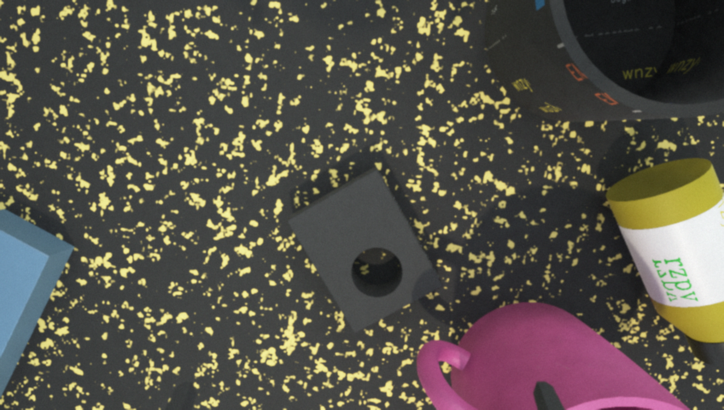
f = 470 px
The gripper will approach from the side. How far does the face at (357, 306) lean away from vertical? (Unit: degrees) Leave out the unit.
90
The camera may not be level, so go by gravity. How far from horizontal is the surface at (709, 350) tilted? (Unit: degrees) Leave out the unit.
56
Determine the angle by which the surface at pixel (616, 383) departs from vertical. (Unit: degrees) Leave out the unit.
0
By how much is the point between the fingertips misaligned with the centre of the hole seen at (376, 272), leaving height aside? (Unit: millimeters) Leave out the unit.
14
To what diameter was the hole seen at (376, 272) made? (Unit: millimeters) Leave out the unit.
26
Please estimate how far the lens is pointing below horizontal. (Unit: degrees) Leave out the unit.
81
